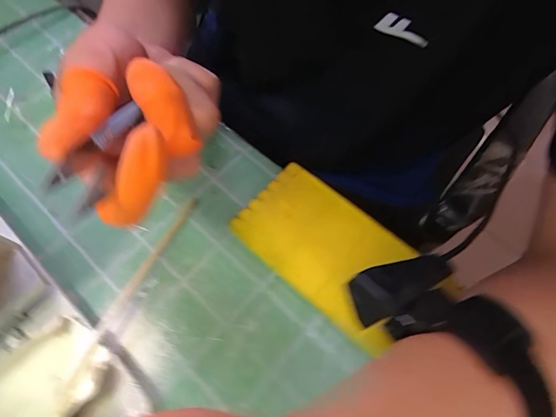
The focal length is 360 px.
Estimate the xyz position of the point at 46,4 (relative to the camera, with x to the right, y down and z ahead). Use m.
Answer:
(-0.255, -0.225, 0.394)

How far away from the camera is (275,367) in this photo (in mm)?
252

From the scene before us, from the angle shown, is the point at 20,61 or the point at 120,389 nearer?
the point at 120,389

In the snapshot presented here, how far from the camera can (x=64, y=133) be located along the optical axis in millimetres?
139

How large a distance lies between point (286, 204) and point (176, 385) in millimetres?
152

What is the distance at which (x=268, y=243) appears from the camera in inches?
10.85

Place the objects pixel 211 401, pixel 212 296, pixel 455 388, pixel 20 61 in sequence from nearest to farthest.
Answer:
pixel 455 388 → pixel 211 401 → pixel 212 296 → pixel 20 61

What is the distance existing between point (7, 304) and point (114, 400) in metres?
0.093

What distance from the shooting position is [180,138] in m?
0.168

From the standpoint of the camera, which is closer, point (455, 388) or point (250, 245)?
point (455, 388)

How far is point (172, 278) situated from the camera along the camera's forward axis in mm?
276

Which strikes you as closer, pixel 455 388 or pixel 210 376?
pixel 455 388

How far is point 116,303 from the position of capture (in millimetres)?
246

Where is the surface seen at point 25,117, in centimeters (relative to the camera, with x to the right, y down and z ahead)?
(-23.9, -8.6, 33.7)

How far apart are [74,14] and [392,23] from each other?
1.154 ft

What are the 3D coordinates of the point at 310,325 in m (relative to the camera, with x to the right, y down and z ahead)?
(0.024, 0.086, 0.263)

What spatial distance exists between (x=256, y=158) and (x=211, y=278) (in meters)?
0.111

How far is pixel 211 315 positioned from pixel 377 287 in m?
0.125

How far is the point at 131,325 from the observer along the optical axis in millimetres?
261

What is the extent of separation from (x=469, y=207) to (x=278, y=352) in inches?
9.22

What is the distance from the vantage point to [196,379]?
0.800 feet

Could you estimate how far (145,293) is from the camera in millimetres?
273

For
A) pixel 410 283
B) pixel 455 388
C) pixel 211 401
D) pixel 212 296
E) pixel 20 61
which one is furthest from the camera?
pixel 20 61
